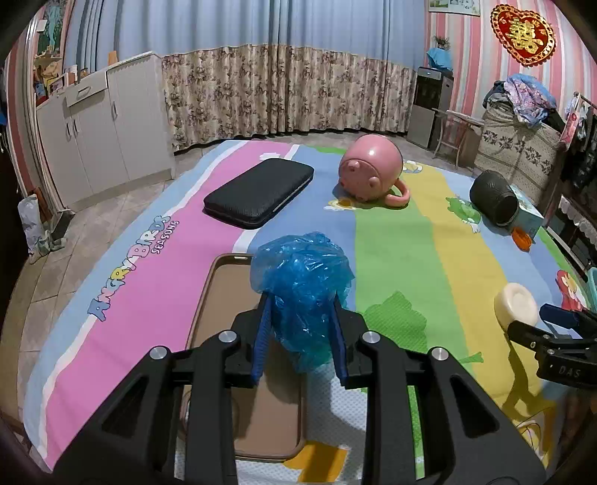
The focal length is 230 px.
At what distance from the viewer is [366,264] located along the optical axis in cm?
19.4

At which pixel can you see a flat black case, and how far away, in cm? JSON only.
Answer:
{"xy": [258, 192], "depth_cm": 25.7}

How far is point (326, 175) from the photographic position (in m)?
0.332

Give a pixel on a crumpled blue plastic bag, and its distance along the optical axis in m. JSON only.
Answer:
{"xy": [302, 284], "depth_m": 0.102}

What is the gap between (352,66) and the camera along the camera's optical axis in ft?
6.270

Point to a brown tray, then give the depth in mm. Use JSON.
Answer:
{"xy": [209, 299], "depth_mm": 158}

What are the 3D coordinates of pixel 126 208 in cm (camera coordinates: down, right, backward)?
(-17.9, -106.9, -114.0)

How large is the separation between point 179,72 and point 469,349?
223.4cm

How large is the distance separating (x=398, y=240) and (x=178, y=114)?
207.3cm

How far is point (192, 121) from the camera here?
1.720 m

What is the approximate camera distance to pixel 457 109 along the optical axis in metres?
1.942

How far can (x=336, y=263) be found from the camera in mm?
113

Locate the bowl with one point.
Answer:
[517,304]

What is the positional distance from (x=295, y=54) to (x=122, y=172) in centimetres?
179.5

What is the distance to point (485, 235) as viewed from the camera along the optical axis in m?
0.237

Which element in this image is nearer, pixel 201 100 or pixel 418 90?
pixel 201 100

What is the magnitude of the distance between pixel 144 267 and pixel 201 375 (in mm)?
163

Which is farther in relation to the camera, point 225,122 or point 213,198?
point 225,122

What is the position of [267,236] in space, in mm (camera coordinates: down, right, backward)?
(-1, -29, -215)

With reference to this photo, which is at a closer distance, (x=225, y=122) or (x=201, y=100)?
(x=201, y=100)

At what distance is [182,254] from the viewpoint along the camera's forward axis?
188mm
